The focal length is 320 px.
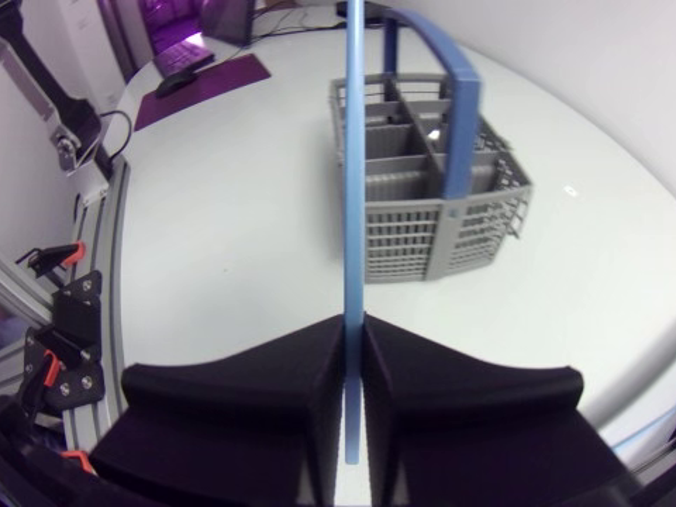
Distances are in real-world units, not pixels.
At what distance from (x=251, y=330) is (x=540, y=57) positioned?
2.570 ft

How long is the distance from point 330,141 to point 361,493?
1.461 ft

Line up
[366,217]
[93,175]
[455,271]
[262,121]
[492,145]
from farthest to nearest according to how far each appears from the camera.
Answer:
[262,121]
[93,175]
[455,271]
[492,145]
[366,217]

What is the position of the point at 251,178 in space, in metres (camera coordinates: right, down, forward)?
(-0.122, -0.104, 0.429)

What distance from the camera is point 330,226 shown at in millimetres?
365

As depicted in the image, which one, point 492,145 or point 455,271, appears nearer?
point 492,145

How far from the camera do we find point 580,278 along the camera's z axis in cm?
28.8

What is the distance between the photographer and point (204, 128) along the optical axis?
1.754 ft

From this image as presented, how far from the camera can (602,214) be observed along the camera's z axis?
1.099 feet

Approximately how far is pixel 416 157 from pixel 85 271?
0.404 meters

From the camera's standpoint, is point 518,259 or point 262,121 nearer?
point 518,259

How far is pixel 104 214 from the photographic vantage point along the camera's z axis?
0.371 meters

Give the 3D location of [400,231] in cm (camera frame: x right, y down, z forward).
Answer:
(4.8, -1.7, 24.1)

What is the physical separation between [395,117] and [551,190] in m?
0.248

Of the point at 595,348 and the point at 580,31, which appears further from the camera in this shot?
the point at 580,31

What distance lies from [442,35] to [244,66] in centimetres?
71.4

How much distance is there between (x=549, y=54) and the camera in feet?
1.609

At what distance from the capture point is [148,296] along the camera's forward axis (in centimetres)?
33.1

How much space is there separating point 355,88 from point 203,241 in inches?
13.08

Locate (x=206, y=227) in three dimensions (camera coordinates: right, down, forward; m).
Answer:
(-0.168, -0.032, 0.383)

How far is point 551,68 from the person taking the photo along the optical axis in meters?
0.509

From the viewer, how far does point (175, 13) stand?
140.48 inches

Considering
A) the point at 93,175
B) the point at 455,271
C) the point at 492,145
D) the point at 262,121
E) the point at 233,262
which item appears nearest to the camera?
the point at 492,145
